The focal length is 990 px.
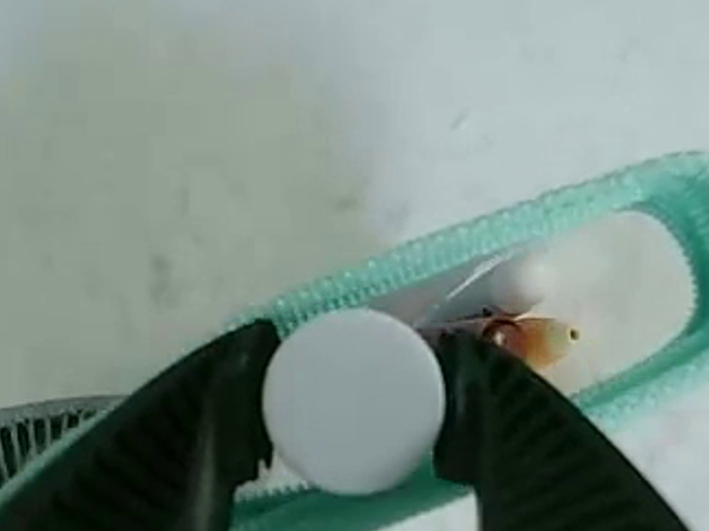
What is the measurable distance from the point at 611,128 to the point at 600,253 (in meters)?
0.045

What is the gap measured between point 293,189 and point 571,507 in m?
0.259

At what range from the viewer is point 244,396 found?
0.121 meters

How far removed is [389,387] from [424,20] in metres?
0.258

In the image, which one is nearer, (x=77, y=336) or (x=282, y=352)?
(x=282, y=352)

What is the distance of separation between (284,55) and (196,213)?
2.61 inches

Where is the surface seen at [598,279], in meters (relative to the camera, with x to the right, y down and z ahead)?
(0.083, 0.005, 0.334)

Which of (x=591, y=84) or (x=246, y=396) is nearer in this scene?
(x=246, y=396)

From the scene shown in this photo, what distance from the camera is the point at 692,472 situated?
12.64 inches

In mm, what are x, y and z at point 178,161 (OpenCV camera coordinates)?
(-63, -37, 355)

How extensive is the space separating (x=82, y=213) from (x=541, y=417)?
0.268m

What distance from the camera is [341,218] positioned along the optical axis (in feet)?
1.135

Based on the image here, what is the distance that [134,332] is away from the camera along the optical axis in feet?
1.129

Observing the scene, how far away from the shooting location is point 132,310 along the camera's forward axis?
34.5 centimetres

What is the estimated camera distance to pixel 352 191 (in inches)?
13.67

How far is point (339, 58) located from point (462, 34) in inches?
1.80

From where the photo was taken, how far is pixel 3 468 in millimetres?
187

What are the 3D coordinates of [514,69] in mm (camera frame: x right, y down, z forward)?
(58, -70, 350)

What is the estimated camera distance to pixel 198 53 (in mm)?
362

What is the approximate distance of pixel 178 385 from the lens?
119 mm

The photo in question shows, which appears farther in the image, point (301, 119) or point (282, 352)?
point (301, 119)
